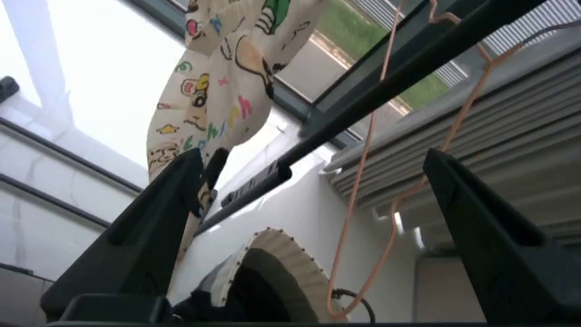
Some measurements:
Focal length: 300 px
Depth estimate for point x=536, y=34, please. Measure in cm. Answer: about 63.3 cm
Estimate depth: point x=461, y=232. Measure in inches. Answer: about 5.9 in
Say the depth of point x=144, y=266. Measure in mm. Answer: about 108 mm
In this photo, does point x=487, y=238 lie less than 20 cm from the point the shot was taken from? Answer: yep
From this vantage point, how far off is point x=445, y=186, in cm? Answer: about 16.5 cm
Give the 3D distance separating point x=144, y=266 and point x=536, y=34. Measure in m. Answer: about 0.854 m
